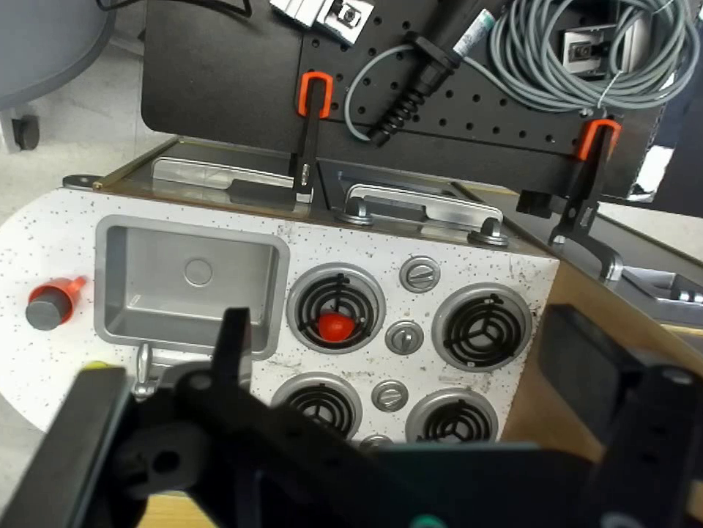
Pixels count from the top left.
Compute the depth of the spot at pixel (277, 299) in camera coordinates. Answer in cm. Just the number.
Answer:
70.0
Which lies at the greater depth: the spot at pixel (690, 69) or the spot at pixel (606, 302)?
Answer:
spot at pixel (606, 302)
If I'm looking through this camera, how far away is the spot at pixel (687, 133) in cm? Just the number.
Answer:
54.4
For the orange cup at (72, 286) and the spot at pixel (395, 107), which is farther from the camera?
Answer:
orange cup at (72, 286)
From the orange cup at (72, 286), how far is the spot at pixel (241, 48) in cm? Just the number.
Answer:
37.8
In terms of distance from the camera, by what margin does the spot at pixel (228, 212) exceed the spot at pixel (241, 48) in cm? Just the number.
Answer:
19.9
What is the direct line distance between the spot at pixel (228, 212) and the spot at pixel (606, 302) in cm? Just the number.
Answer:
45.6
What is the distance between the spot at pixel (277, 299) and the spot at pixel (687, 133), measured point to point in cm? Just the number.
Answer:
47.7
